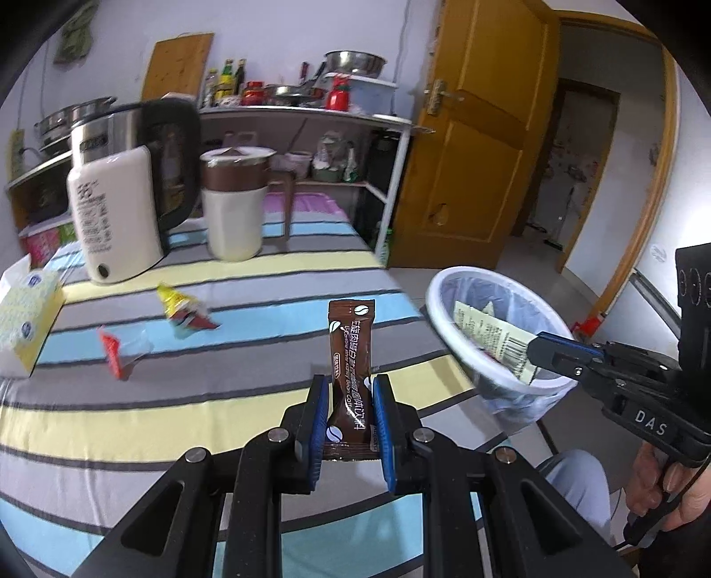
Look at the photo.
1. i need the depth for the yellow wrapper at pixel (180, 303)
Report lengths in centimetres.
20.6cm
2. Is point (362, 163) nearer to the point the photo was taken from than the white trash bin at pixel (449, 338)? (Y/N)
N
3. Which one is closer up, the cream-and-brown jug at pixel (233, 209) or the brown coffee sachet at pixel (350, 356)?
the brown coffee sachet
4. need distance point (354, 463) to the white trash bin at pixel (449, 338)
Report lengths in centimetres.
17.2cm
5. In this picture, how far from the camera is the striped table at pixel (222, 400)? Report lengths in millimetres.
182mm
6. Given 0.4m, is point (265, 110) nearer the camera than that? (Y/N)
N
